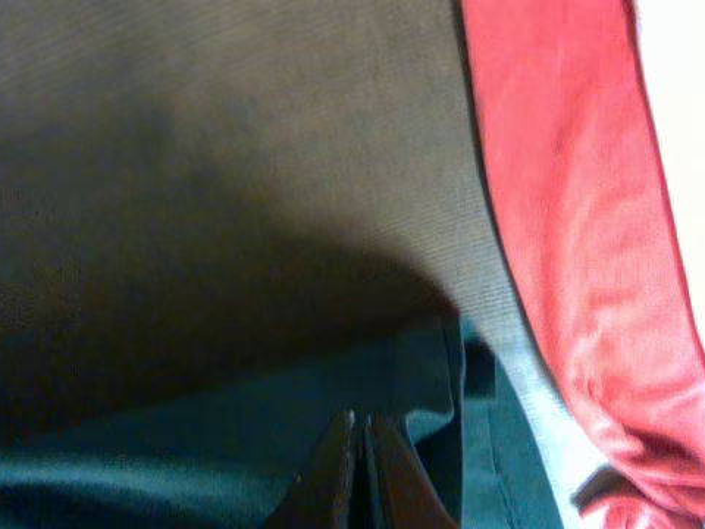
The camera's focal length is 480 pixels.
Give the depth of the spot at pixel (608, 316) relative to the camera. Measure in mm. Just the number. Answer: 210
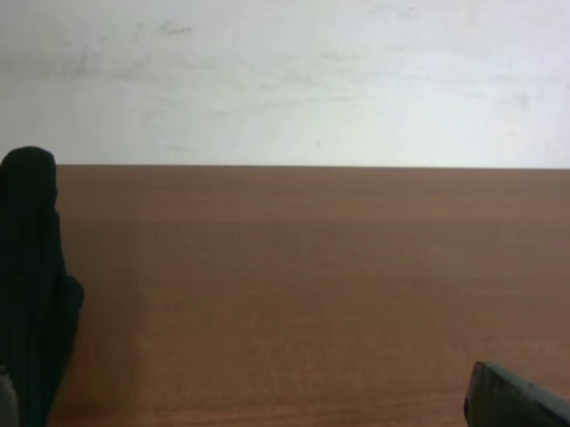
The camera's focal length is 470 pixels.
Give the depth of the spot at pixel (310, 167) relative to the camera. Measure in mm. Just the number. Answer: 637
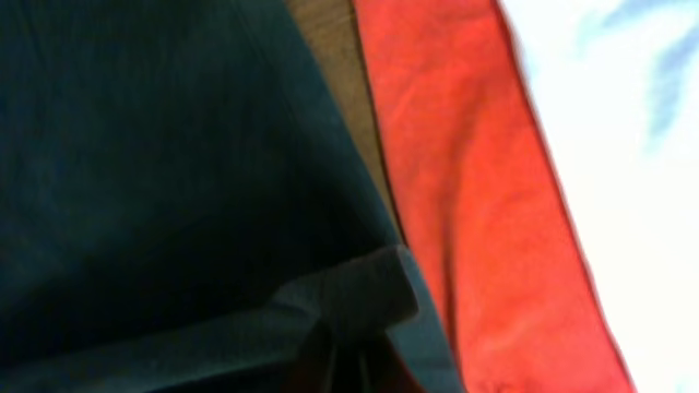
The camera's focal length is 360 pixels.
Give the depth of the spot at pixel (590, 360) relative to the camera. Measure in mm. Just the number. Answer: 154
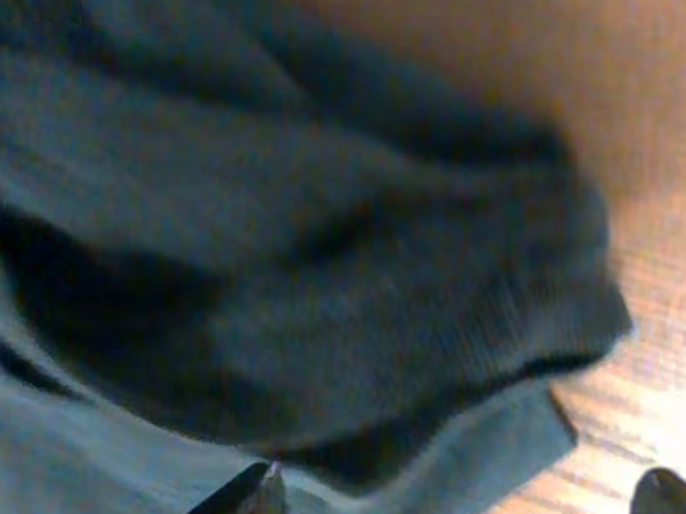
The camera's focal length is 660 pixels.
Give the depth of the spot at pixel (593, 433) relative to the camera. Measure in mm. Just the number. Answer: 134
